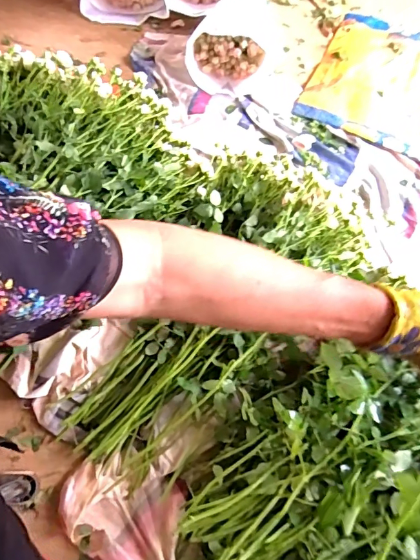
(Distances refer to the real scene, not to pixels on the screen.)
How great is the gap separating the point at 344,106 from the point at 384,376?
0.748 meters

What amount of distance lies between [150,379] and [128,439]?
0.298 feet

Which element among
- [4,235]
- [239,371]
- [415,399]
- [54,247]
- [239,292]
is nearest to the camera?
[4,235]

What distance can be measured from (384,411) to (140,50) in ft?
3.527

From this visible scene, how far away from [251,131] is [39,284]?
89.3cm

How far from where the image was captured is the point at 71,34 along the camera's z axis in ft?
3.561

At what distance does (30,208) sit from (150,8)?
125.1cm

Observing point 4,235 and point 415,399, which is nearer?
point 4,235

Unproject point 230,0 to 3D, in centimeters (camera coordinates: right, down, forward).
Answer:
(5.6, -77.0, 103.2)

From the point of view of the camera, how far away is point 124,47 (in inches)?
44.38

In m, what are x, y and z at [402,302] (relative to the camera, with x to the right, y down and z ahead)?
(0.172, 0.018, 0.376)

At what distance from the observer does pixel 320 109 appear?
1026 millimetres

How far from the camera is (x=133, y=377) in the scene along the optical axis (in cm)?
69.2

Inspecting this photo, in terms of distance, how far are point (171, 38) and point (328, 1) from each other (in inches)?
22.26

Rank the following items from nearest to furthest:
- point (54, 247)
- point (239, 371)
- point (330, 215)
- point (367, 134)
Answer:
point (54, 247), point (239, 371), point (330, 215), point (367, 134)

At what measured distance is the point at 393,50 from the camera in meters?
1.171

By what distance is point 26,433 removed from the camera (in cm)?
67.3

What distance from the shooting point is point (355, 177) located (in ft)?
3.118

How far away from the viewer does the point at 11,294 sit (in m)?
0.200

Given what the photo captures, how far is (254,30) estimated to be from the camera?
42.27 inches

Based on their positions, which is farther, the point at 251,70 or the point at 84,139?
the point at 251,70

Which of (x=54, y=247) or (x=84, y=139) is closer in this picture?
(x=54, y=247)

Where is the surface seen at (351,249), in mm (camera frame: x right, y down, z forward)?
(264, -61, 770)
